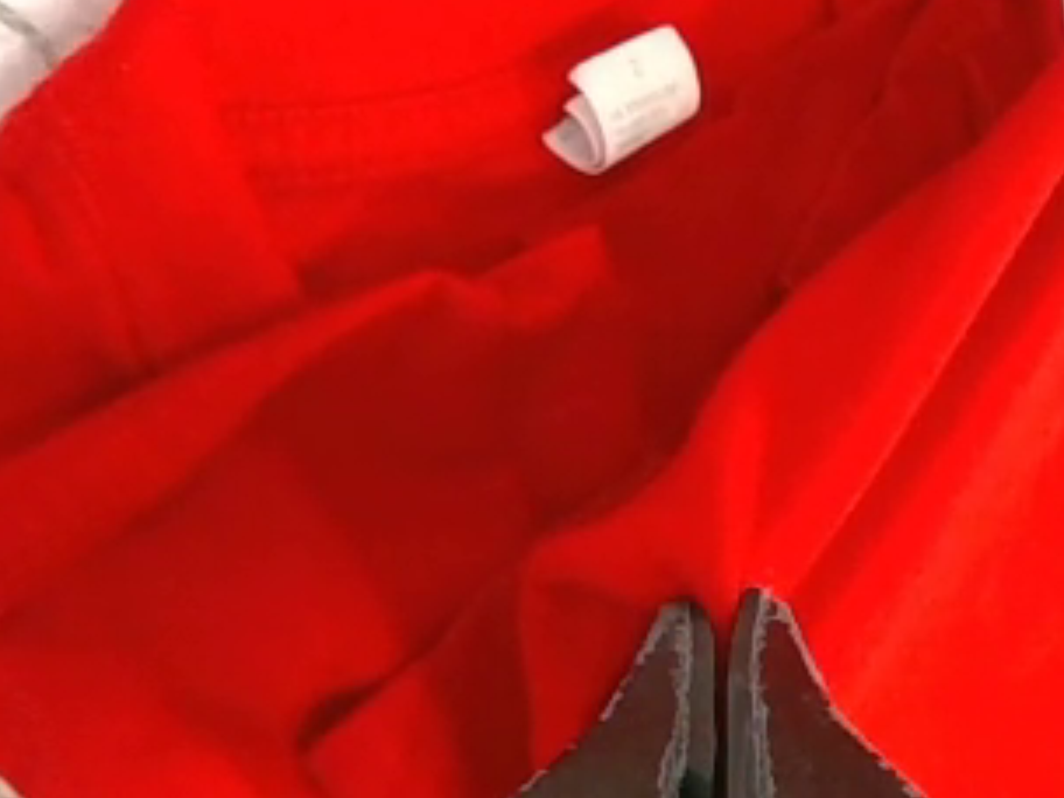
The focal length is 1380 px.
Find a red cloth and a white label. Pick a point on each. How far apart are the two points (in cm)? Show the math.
Red cloth: at (292, 456), depth ≈ 17.9 cm
White label: at (635, 96), depth ≈ 21.6 cm
Difference in the image plane ≈ 7.1 cm
Depth difference = 21.6 - 17.9 = 3.7 cm
Distance = √(difference in the image plane² + depth difference²) = √(7.1² + 3.7²) = 8.0 cm
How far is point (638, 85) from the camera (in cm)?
21.7
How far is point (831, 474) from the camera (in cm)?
16.7
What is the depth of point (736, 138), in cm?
24.2
